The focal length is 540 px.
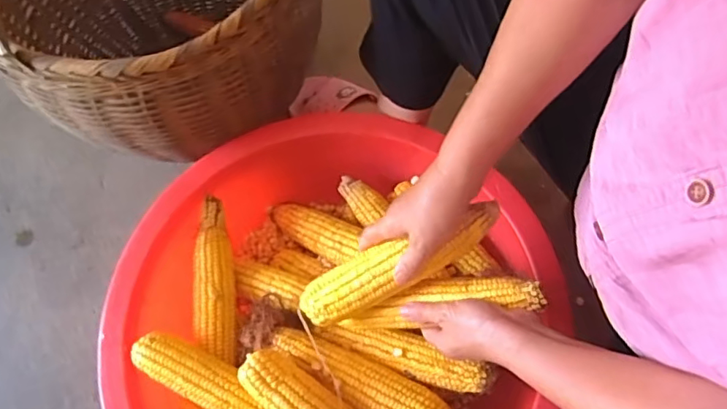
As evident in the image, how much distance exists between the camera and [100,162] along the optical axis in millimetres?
854

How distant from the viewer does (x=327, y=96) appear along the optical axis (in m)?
0.83

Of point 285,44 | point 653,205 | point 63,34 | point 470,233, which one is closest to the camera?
point 653,205

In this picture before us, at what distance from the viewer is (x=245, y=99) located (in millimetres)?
640

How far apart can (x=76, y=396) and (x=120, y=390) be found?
0.19 meters

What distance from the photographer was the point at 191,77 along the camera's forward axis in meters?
0.58

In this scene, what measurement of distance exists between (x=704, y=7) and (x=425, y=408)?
43.0cm

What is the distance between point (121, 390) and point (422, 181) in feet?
1.34

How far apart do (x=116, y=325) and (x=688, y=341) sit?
558 millimetres

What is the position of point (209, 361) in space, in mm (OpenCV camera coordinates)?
(-173, 176, 601)

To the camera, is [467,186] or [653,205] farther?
[467,186]

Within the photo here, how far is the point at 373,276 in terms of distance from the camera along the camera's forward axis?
0.51 metres

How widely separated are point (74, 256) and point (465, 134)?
2.133 feet

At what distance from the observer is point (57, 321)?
30.43 inches

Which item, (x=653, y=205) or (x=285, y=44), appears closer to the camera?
(x=653, y=205)

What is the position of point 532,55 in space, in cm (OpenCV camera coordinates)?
(11.7, -10.2, 37.5)

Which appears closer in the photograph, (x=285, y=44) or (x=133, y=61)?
(x=133, y=61)

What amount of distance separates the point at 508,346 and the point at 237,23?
0.41 metres

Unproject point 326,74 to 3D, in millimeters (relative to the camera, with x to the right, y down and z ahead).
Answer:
(-58, -208, 873)

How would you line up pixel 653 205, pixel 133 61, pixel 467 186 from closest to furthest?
1. pixel 653 205
2. pixel 467 186
3. pixel 133 61

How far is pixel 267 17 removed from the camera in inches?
23.20

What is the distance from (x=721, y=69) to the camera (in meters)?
0.24

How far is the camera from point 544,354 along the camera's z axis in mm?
406
